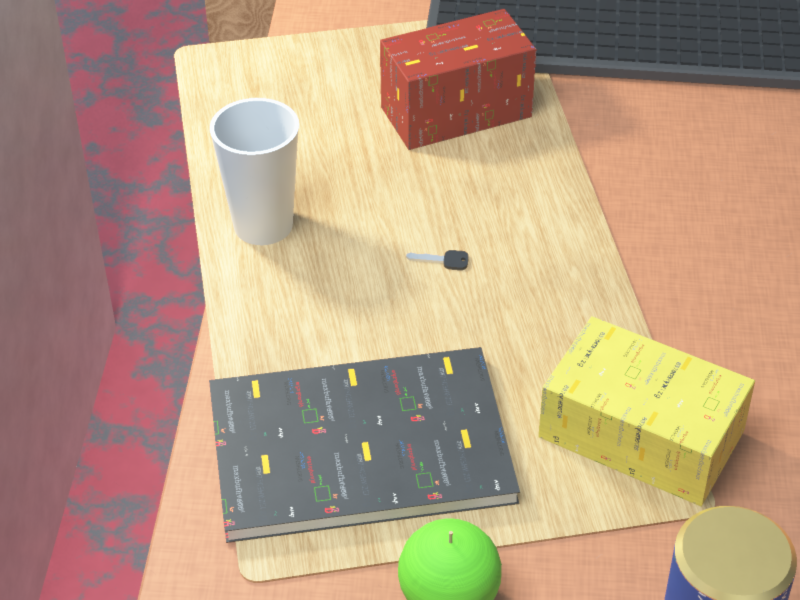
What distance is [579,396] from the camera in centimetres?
114.7

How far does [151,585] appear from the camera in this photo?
43.60 inches

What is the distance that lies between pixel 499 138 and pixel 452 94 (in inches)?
2.58

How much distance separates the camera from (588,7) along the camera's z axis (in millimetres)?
1547

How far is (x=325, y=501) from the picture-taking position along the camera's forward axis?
1.136 metres

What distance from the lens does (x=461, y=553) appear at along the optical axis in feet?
3.441

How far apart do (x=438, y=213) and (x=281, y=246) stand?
13.6cm

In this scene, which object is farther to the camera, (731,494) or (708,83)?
(708,83)

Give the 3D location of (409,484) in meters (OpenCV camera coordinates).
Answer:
(0.007, 0.130, 1.146)

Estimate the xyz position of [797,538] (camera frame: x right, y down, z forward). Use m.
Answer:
(0.277, 0.166, 1.132)

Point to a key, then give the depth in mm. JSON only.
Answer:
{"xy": [447, 260], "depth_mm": 1322}

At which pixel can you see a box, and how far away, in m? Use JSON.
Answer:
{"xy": [645, 409], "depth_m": 1.138}

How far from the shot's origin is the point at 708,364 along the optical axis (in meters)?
1.168

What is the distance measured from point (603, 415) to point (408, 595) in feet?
0.635

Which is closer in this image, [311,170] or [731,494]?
[731,494]

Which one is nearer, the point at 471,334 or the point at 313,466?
the point at 313,466

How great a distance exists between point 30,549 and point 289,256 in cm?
82.8

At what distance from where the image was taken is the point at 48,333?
202.2cm

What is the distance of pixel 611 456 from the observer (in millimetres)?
1164
